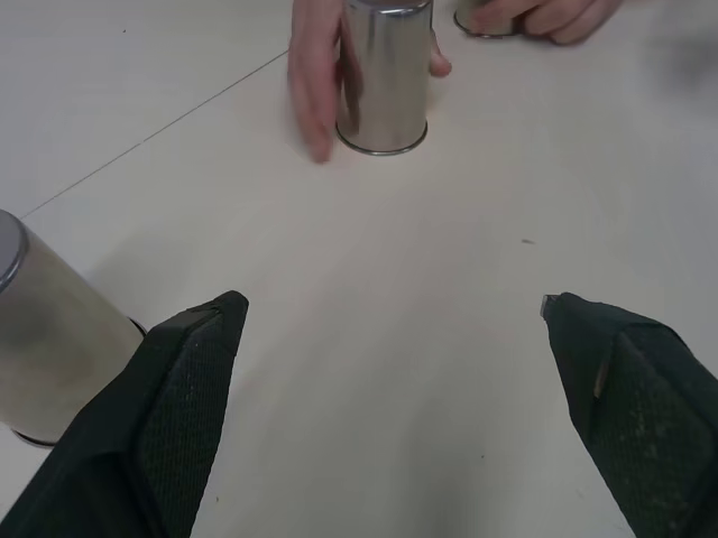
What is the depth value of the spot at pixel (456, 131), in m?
Somewhere near 0.283 meters.

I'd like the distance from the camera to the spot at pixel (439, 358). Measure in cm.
It's about 18.6 centimeters away.

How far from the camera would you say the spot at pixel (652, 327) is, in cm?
7.3 centimeters, roughly.

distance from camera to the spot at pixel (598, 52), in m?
The camera is 0.336 meters from the spot at pixel (598, 52).

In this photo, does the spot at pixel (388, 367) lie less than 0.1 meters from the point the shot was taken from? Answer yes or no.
No

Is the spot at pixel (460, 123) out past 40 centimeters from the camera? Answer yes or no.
No

